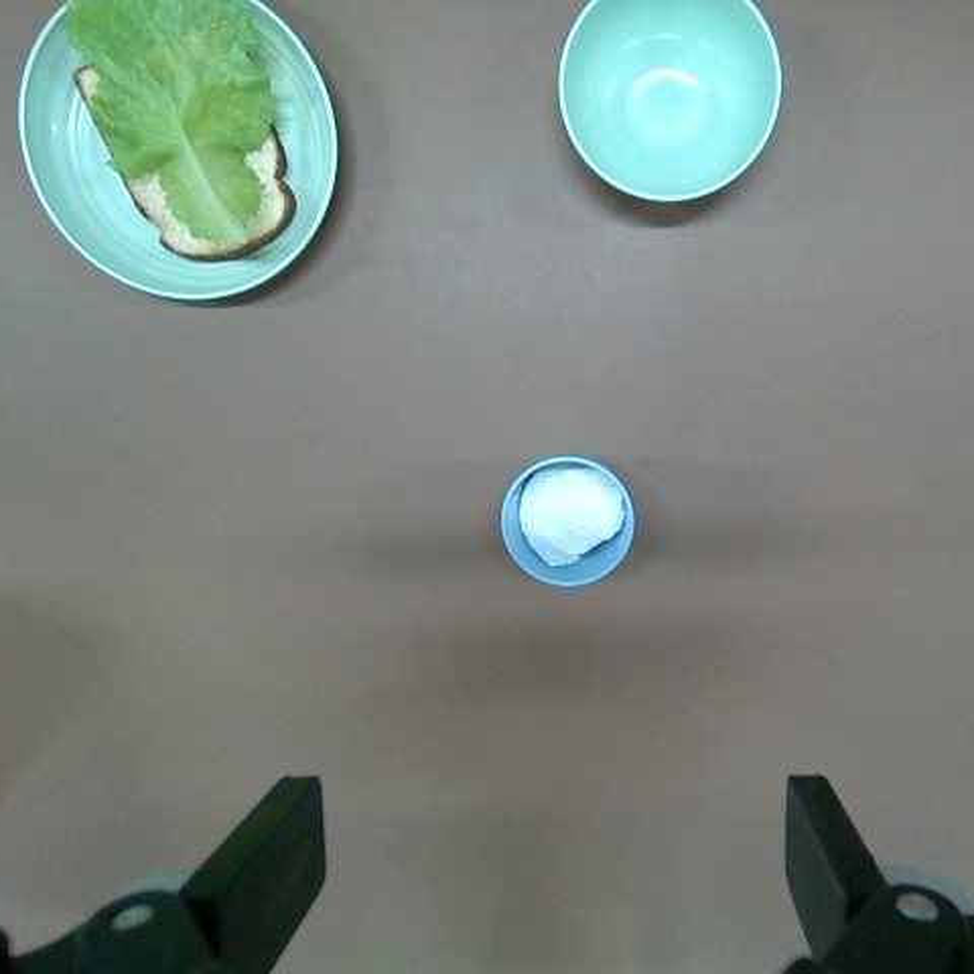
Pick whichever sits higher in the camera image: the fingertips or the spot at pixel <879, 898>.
The fingertips.
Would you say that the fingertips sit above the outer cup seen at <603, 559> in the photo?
No.
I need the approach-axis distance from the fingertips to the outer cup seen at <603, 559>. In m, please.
0.342 m.
